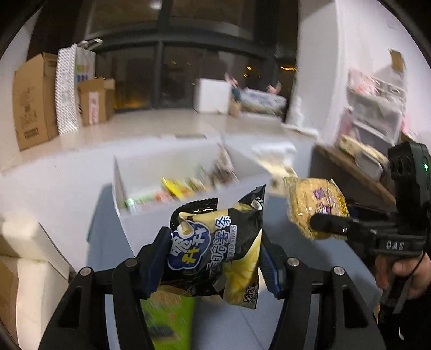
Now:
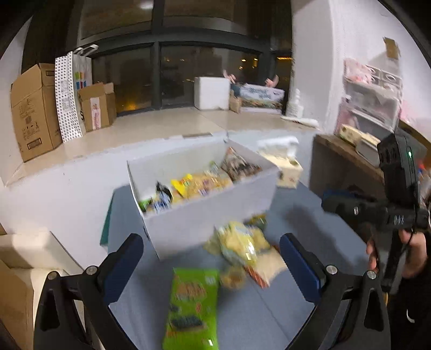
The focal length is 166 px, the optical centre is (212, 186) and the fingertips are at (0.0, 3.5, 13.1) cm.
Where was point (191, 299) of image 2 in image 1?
[165, 308]
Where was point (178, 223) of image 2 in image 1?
[157, 225]
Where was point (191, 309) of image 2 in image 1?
[164, 319]
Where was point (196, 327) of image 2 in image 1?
[168, 337]
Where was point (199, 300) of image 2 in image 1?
[174, 311]
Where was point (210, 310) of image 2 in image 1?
[184, 322]
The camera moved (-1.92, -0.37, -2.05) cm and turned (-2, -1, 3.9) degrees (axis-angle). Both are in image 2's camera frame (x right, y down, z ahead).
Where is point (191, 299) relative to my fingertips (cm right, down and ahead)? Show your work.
Same point in image 1: (165, 308)
Lens distortion: too large to triangulate
Depth by eye ≈ 20.9 cm
Right of the camera ≈ -3.3 cm
Down from the camera ≈ 17.2 cm
From the fingertips = (right, down, depth) − fingertips = (-3.3, 17.2, 20.9) − (0.0, 3.5, 13.1) = (-3.3, 13.7, 7.8) cm
Between the fingers? no
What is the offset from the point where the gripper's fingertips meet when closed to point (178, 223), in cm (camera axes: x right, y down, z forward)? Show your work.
Same point in image 1: (157, 225)
Lens distortion: too large to triangulate
Depth by eye ≈ 24.7 cm
Right of the camera ≈ -5.2 cm
Down from the camera ≈ 5.7 cm
From the fingertips = (right, down, depth) − fingertips = (-5.2, 5.7, 24.7) − (0.0, 3.5, 13.1) = (-5.2, 2.2, 11.6) cm
Between the fingers? no
